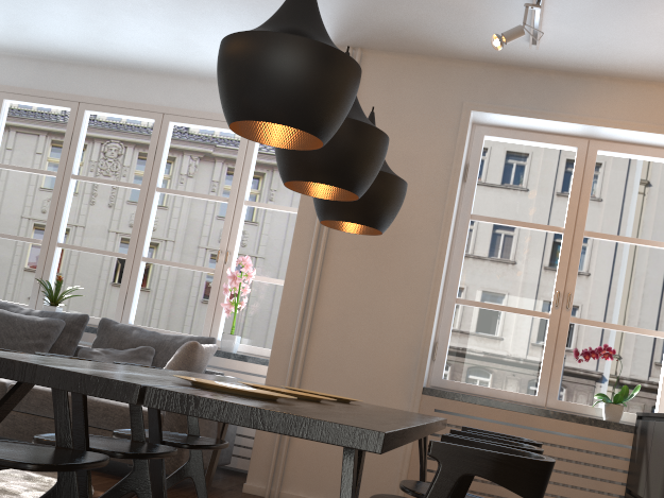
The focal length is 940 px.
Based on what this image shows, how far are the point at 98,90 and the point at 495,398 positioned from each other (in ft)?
12.5

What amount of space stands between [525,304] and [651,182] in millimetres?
9873

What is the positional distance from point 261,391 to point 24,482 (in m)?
2.17

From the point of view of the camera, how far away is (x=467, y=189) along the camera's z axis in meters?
5.85

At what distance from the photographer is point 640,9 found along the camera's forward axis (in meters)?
4.62

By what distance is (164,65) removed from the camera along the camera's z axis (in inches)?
274

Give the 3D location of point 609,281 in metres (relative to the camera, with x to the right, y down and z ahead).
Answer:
(16.02, 1.92, 54.41)

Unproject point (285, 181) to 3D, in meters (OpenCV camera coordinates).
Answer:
(-0.16, -0.24, 3.31)

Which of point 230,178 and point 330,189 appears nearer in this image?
point 330,189

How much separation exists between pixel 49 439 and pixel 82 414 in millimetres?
224

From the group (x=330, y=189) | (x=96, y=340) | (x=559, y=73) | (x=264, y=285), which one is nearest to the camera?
(x=330, y=189)

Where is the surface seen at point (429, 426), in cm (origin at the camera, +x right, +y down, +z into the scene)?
(34, 62, 325)

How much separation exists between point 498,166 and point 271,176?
1517 centimetres

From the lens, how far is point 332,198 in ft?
11.4

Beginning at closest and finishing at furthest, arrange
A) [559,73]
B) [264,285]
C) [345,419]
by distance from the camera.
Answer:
[345,419] < [559,73] < [264,285]

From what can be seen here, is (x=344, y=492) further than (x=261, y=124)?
No

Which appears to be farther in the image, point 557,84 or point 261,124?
point 557,84

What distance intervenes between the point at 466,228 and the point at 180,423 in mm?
2107

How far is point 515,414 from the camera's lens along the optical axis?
535cm

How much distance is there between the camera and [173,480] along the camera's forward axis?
13.5 ft

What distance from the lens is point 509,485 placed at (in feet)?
7.13

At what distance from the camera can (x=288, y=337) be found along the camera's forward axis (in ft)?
18.6

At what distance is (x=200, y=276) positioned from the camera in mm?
62701
